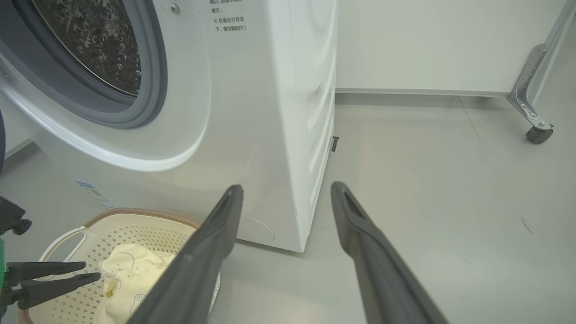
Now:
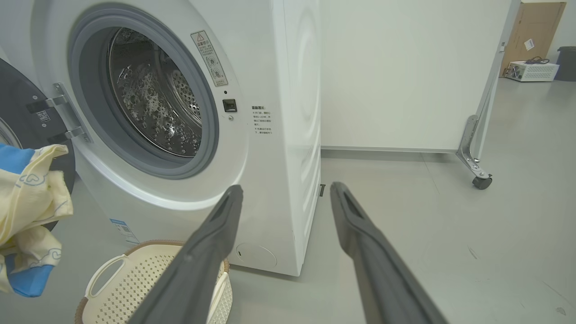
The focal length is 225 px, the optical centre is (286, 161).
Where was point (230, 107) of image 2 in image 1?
out of view
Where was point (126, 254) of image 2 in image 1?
[86, 225]
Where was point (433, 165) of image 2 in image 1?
[475, 113]
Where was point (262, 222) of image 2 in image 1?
[250, 189]
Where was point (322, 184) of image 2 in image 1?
[335, 137]
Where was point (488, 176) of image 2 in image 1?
[550, 127]
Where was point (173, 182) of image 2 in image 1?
[127, 134]
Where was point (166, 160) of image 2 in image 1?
[112, 102]
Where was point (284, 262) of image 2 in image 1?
[283, 237]
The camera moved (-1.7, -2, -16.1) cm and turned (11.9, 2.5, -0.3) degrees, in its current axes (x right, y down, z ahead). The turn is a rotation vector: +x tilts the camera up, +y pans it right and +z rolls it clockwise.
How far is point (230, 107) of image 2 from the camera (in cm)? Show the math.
Match in image 1: out of view, so can't triangulate
Estimated depth ≈ 36.9 cm
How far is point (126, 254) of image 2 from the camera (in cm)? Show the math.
Match in image 1: (86, 225)
Lens distortion: too large to triangulate
Estimated depth ≈ 52.4 cm
